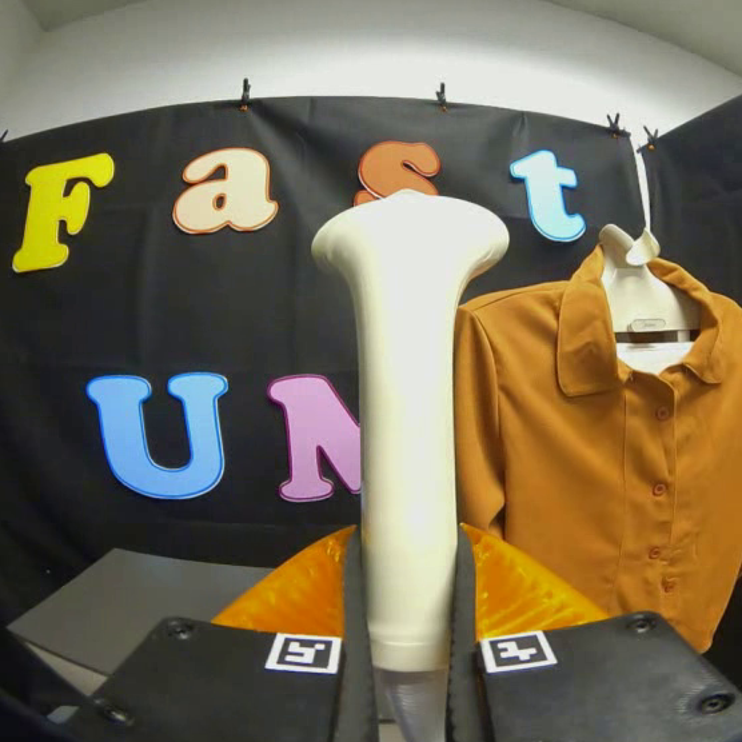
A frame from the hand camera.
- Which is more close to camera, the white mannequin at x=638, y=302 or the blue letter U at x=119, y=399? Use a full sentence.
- Of the white mannequin at x=638, y=302 and the blue letter U at x=119, y=399, the one in front from the camera's view is the white mannequin.
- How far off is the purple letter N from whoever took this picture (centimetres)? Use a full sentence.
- The distance between the lens and the purple letter N is 86.0 cm.
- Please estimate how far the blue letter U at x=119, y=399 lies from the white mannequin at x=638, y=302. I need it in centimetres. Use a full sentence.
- The Euclidean distance from the blue letter U at x=119, y=399 to the white mannequin at x=638, y=302 measures 92.7 cm.
